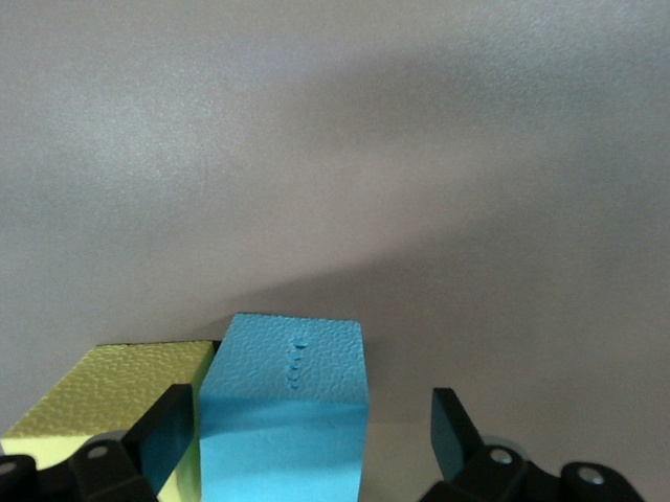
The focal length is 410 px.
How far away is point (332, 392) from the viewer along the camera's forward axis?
14.3 centimetres

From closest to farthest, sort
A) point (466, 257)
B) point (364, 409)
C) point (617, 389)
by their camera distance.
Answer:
point (364, 409) < point (466, 257) < point (617, 389)

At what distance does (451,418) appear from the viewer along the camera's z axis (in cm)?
12.6

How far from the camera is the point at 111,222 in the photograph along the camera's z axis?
6.99 inches

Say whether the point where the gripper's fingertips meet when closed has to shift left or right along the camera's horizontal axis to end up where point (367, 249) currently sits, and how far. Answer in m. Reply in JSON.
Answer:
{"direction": "right", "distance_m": 0.024}

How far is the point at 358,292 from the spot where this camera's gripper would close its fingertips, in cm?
5.5

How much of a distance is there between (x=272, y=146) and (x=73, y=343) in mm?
140

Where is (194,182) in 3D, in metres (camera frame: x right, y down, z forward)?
(-0.061, -0.031, 0.172)

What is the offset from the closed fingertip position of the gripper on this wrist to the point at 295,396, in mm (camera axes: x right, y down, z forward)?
(-4, -13, -24)

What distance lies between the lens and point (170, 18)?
0.497 feet

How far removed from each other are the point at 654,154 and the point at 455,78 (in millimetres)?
91

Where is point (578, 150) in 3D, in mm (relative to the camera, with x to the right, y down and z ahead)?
(100, -44, 167)

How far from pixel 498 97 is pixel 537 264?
7.6 centimetres

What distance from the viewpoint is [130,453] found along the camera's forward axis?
112mm

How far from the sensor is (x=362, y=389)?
14.7cm

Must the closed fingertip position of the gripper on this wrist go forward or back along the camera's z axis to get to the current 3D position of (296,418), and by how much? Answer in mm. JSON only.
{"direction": "back", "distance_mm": 24}

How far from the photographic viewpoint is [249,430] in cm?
14.2

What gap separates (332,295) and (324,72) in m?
0.095

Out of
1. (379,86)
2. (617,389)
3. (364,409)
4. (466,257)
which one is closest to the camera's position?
(364,409)

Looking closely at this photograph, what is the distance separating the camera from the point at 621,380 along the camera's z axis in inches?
8.05

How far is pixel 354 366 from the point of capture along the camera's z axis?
0.159 meters

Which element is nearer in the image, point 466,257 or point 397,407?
point 466,257

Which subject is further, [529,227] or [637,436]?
[637,436]

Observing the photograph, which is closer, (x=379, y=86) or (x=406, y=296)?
(x=379, y=86)

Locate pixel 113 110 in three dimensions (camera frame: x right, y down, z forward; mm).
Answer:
(-91, -59, 162)

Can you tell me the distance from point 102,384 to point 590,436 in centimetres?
24.5

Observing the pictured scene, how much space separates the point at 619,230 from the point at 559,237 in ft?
0.087
